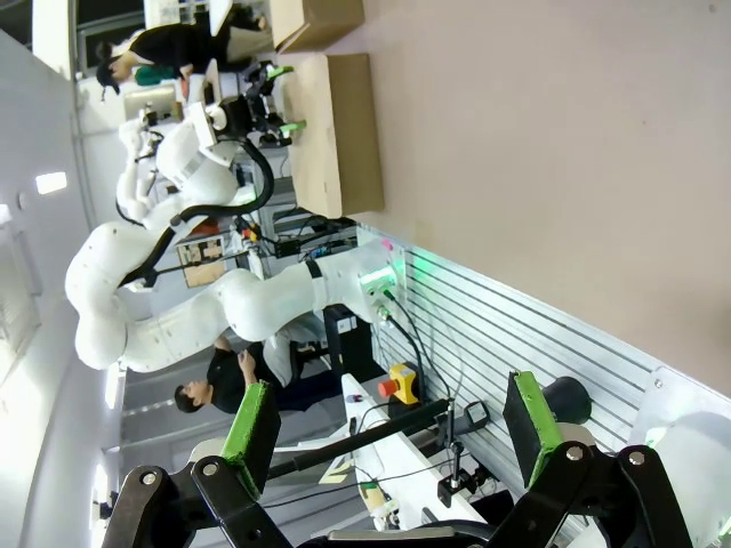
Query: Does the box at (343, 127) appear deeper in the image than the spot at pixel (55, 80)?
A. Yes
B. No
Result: B.
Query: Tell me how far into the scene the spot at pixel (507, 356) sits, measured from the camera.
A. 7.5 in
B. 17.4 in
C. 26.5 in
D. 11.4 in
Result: C.
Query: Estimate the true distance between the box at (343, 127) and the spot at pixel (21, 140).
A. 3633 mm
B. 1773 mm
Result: A.
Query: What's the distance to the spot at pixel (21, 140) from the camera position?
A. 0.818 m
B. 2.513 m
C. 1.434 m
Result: B.
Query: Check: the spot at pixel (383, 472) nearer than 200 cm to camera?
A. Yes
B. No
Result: A.
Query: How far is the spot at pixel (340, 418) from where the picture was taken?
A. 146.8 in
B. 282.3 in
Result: A.
